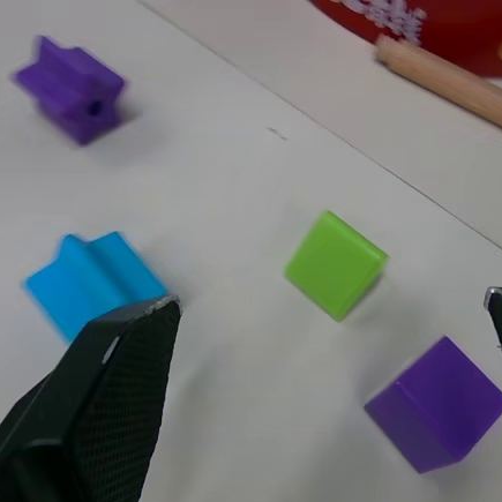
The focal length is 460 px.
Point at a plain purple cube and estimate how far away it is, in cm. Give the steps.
Pixel: (437, 402)
Endpoints: (405, 369), (473, 447)
Span in pixels = sqrt((473 - 405)**2 + (447 - 369)**2) = 103 px
Real span ~ 2.7 cm
Depth = focal length * real span / span in pixels = 460 * 2.7 / 103 = 12.1 cm
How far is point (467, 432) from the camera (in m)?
0.12
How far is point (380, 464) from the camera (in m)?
0.15
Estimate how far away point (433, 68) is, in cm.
27.0
